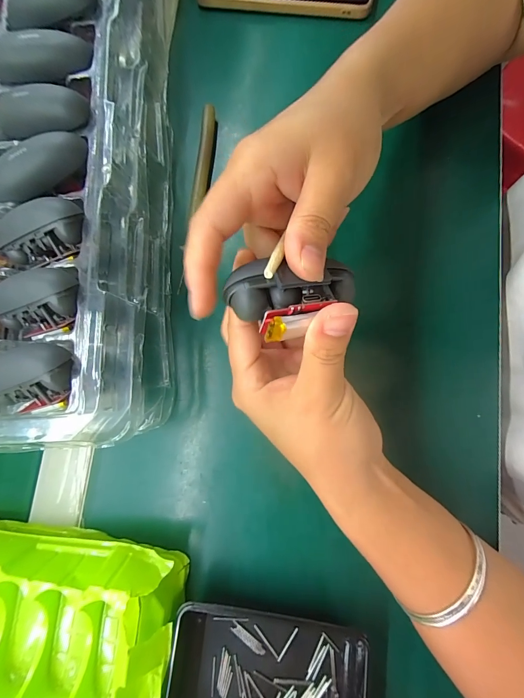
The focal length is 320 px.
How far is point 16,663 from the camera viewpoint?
21.7cm

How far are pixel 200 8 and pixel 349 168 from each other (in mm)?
320

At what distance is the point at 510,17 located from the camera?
0.688 ft

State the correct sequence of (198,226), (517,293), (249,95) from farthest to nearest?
(249,95) > (517,293) > (198,226)

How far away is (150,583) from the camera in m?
0.199

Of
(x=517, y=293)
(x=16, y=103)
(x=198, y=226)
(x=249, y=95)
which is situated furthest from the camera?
(x=249, y=95)

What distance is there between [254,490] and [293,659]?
0.112 m

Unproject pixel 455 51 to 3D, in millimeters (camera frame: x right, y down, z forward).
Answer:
(130, -199, 211)

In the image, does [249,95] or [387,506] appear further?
[249,95]

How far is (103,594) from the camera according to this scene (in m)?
0.191

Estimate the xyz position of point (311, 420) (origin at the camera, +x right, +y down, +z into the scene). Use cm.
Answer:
(2.4, 3.3, 14.8)

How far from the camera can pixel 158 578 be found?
203 millimetres

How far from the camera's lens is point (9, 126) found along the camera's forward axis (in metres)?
0.206

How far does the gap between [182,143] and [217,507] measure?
312mm

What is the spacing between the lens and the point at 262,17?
0.307 metres

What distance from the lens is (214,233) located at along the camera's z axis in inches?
5.36

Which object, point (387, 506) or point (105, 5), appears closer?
point (387, 506)

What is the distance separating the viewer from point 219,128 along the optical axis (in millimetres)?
293

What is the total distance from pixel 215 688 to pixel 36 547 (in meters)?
0.155

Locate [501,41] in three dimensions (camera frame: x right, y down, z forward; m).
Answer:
(0.169, -0.216, 0.219)

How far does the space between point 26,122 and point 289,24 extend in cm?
26.2

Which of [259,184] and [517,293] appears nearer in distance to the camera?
[259,184]

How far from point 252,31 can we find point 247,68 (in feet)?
0.133
